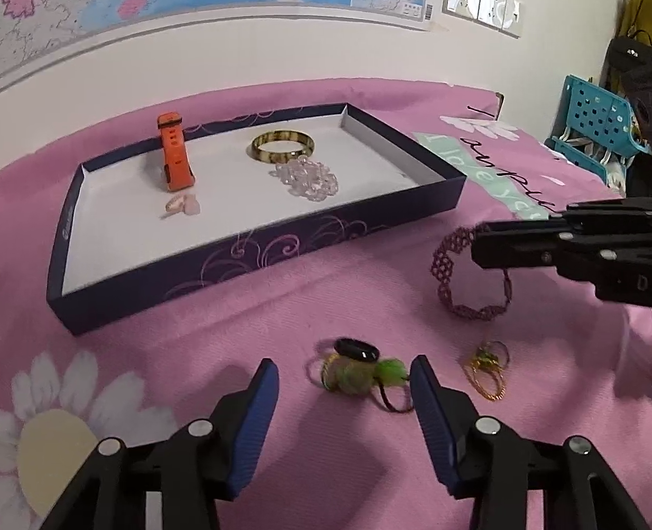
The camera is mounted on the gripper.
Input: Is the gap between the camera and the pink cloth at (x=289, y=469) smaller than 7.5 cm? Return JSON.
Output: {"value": false}
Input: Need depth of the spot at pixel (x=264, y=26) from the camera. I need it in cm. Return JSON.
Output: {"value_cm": 31.8}
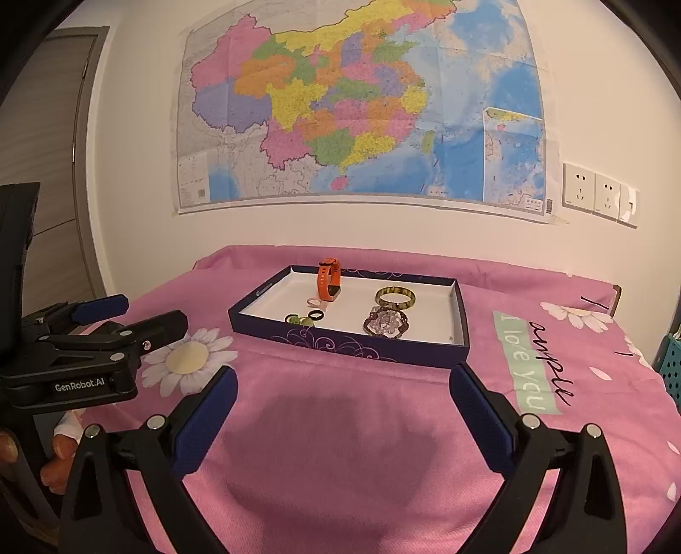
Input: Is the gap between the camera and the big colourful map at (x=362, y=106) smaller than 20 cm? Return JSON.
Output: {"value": false}
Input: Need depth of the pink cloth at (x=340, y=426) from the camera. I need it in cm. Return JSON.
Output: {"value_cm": 20.0}
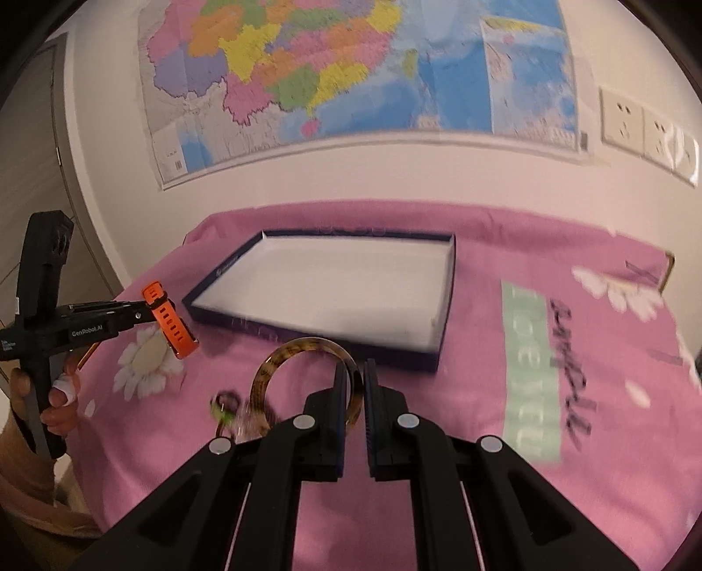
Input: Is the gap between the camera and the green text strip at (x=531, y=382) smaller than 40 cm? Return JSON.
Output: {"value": true}
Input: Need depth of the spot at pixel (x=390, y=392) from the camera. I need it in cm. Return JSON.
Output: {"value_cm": 9.6}
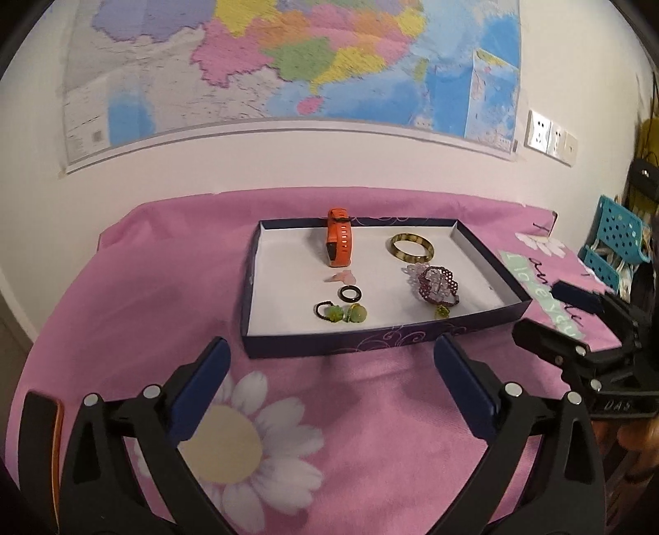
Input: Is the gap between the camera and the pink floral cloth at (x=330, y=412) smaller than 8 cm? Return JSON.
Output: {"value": false}
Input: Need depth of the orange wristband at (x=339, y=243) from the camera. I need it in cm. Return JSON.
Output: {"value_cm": 26.2}
